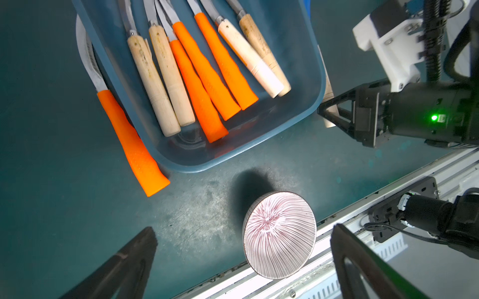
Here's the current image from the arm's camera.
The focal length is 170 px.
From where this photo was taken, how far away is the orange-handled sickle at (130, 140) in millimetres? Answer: Approximately 225 mm.
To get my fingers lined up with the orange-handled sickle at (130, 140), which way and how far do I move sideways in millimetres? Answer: Maybe 143 mm to the left.
